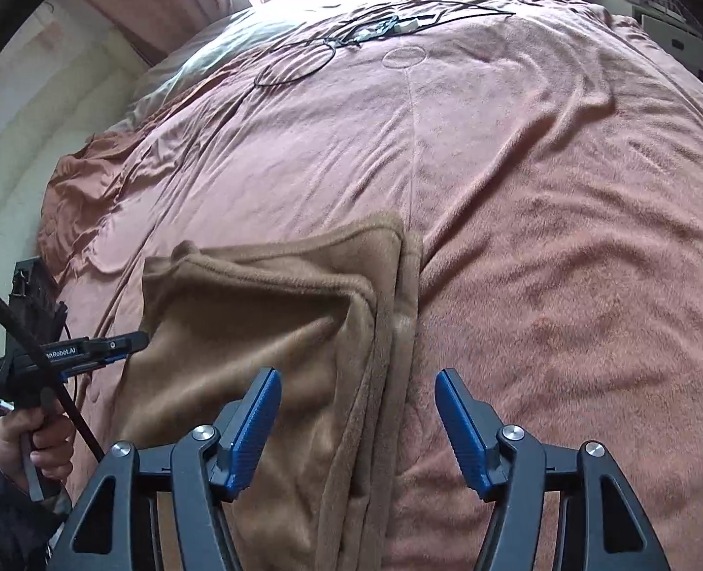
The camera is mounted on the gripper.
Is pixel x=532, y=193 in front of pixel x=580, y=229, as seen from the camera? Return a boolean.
False
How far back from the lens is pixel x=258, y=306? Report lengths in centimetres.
It's roughly 16.7 cm from the lens.
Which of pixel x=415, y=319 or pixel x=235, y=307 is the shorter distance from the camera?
Pixel x=415, y=319.
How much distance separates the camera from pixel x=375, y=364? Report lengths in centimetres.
Somewhere near 13.6 cm.
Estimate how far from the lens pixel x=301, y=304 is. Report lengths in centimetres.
16.1 cm from the camera.
